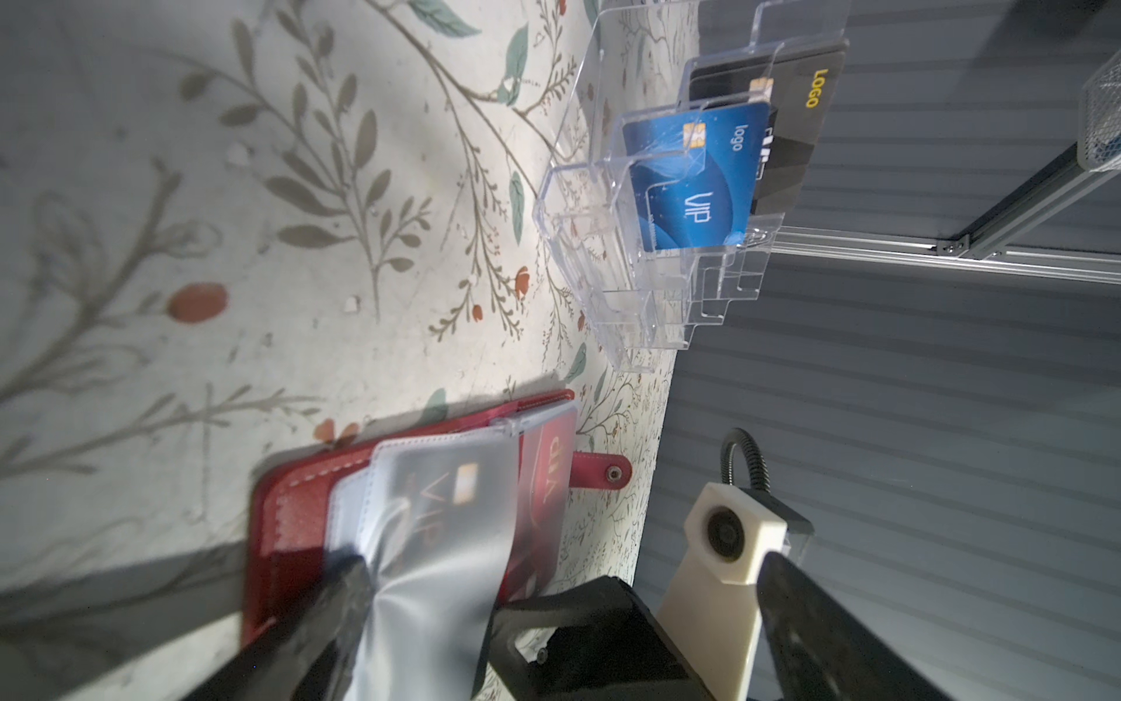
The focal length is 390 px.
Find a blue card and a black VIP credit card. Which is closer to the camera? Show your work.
Blue card: pixel (695, 186), depth: about 18.1 cm
Black VIP credit card: pixel (803, 71), depth: about 14.7 cm
Depths: 14.7 < 18.1
Closer: black VIP credit card
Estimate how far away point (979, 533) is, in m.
0.616
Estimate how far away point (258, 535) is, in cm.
7.4
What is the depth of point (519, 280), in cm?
15.3
